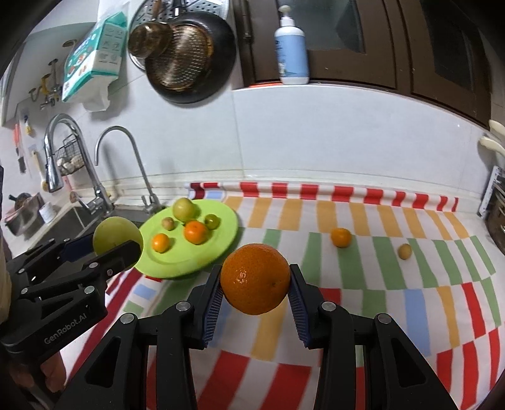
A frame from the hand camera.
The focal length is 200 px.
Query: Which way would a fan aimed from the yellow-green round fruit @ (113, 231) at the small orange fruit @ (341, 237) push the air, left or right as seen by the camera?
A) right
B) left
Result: A
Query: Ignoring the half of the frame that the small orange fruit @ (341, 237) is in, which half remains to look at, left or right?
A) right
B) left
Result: B
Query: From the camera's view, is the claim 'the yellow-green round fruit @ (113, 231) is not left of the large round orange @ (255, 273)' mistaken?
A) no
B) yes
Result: B
